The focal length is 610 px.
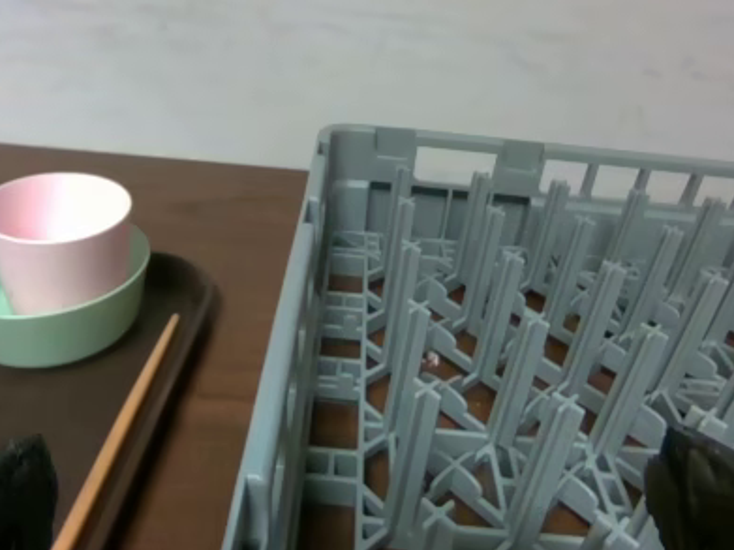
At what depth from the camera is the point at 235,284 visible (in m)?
0.422

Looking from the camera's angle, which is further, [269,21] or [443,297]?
[269,21]

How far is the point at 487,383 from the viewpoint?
0.355 metres

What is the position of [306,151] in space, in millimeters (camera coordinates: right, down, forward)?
(-60, -122, 596)

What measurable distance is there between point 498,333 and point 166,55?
403 millimetres

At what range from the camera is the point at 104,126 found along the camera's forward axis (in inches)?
22.94

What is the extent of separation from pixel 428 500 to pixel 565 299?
18.2cm

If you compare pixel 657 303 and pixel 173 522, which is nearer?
pixel 173 522

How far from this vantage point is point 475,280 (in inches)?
16.34

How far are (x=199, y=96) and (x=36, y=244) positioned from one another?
323 millimetres

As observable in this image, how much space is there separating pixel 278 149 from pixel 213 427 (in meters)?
0.349

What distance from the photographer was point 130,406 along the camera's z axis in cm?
30.7

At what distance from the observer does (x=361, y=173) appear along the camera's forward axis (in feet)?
1.498

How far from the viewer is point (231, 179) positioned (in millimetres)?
573

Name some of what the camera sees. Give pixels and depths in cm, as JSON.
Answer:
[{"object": "rack", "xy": [592, 357], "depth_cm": 34.0}]

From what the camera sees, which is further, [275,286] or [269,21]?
[269,21]

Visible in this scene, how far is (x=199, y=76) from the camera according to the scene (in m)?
0.557

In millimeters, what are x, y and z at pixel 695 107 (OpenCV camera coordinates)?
(306, -156, 575)
